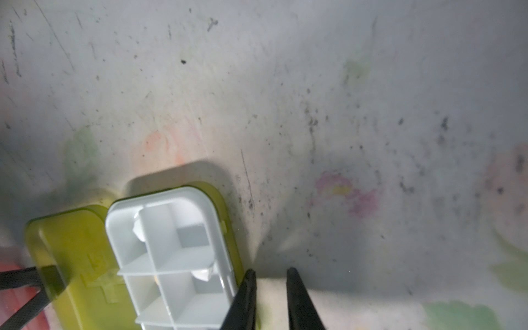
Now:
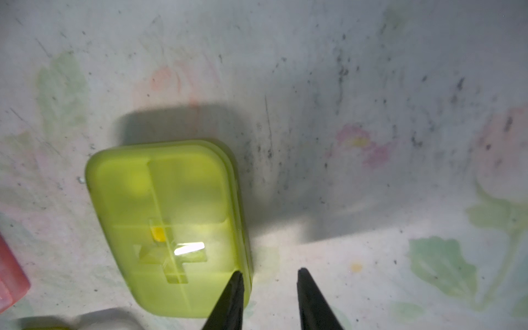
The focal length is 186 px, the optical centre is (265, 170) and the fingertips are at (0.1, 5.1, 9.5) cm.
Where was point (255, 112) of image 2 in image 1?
[233, 165]
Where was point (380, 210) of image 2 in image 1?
[378, 265]
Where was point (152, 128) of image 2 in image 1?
[147, 184]
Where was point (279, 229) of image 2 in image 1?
[268, 284]
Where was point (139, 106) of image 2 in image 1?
[136, 165]
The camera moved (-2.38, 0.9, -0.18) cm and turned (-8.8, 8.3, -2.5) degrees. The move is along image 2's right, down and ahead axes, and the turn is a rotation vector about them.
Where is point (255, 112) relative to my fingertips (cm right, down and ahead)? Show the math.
Match in image 1: (233, 165)
Lens distortion: small
Corrected for the turn = (233, 165) rotated by (8.8, -8.3, 2.5) degrees = (204, 133)
Shift in x = 204 - 255 = -51 px
Pixels from centre = 204 - 265 = -61 px
Depth = (focal length * move right - pixels from centre * move ahead) / shift = (186 * (-2.38) - (-61) * (-0.18)) / (-51) = (-442.68 - 10.98) / (-51) = -453.66 / (-51) = 8.9 cm
Right of the camera: about -0.5 cm
Down from the camera: about -2.6 cm
Offset = (right, down, depth) - fingertips = (-0.5, -2.6, 8.9) - (0.1, 5.1, 9.5) = (-0.6, -7.7, -0.6) cm
Between the fingers? no
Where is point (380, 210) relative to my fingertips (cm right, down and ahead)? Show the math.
Match in image 1: (378, 265)
Lens distortion: small
Corrected for the turn = (378, 265) rotated by (8.8, -8.3, 2.5) degrees = (335, 230)
Shift in x = 335 - 380 = -45 px
Pixels from centre = 335 - 265 = 70 px
Depth = (focal length * move right - pixels from centre * move ahead) / shift = (186 * (-2.38) - 70 * (-0.18)) / (-45) = (-442.68 - (-12.6)) / (-45) = -430.08 / (-45) = 9.6 cm
Right of the camera: about 5.9 cm
Down from the camera: about 1.9 cm
Offset = (right, down, depth) - fingertips = (5.9, 1.9, 9.6) - (0.1, 5.1, 9.5) = (5.8, -3.2, 0.1) cm
Between the fingers? no
